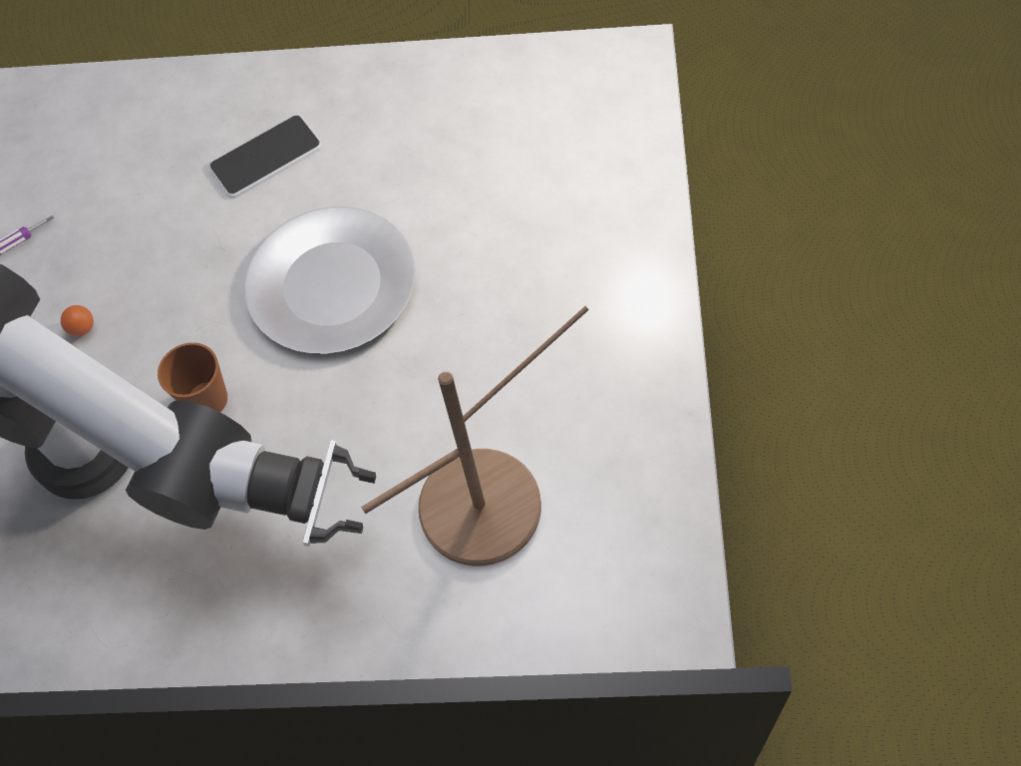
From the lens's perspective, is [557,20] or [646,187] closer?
[646,187]

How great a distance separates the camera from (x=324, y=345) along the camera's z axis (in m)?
1.526

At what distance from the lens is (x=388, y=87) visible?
1727 millimetres

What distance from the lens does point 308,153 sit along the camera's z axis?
1676mm

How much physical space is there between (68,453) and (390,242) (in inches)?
18.47

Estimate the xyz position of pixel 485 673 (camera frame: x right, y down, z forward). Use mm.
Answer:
(-27, 313, 1339)

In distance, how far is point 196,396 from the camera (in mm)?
1440

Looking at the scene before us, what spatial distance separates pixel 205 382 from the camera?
152.7cm

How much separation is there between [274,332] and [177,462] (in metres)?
0.324

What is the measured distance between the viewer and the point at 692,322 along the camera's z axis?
4.979 ft

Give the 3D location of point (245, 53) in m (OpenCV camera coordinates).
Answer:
(-0.378, -0.471, 1.777)

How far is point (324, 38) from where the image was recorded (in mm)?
2979

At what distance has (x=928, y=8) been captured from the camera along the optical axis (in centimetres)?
287.6

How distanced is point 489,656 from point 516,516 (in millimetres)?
160

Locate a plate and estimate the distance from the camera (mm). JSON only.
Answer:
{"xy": [329, 279], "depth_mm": 1583}

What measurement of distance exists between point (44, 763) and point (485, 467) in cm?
55.3

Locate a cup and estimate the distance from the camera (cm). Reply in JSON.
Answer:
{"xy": [193, 375], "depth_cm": 151.1}

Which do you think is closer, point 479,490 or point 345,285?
point 479,490

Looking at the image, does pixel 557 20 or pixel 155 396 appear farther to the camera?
pixel 557 20
